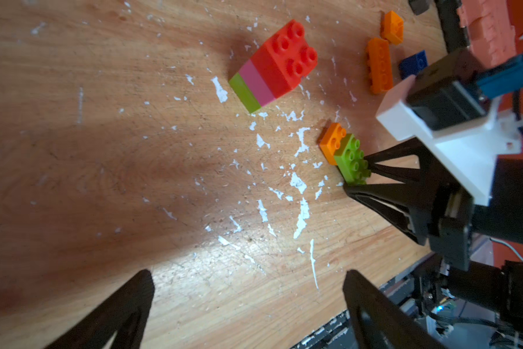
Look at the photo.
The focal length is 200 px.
To line the gripper up with the lime green lego brick at (239, 86), it should move six millimetres left and seventy-two millimetres up.
From the viewpoint of this photo, the lime green lego brick at (239, 86) is one hundred sixty millimetres away.
